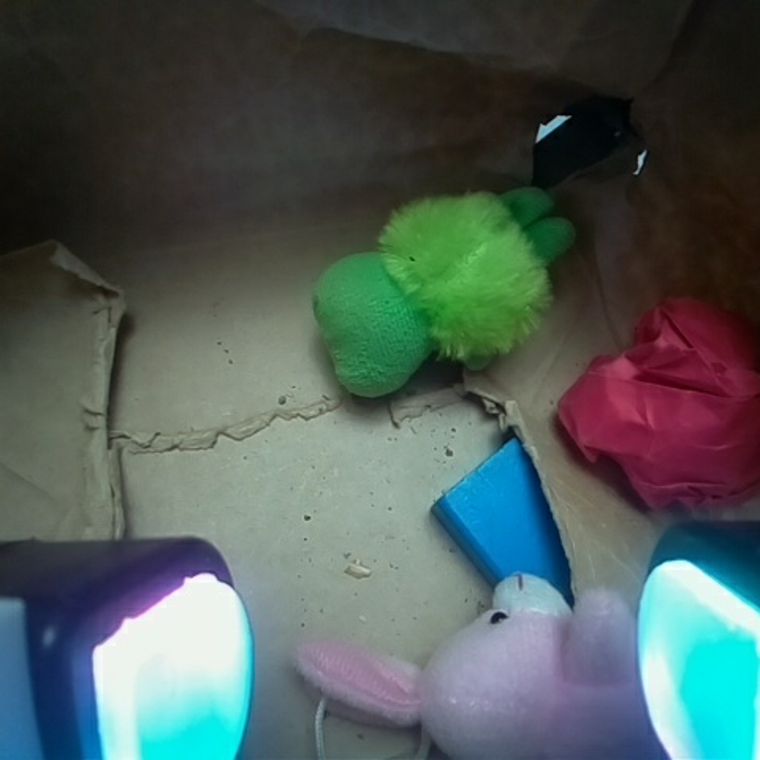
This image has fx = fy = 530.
If a sheet were pulled sideways across the picture so it covered the red wrinkly cloth ball at <700, 431> before the pink bunny at <537, 680>, which side would it come from, left or right? Format: JSON
=> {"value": "right"}
Suppose a robot labels objects in order along a horizontal pass, and the green plush toy at <453, 285> gets a later label than the red wrinkly cloth ball at <700, 431>. Did it start at the right or left? Format: JSON
=> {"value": "right"}
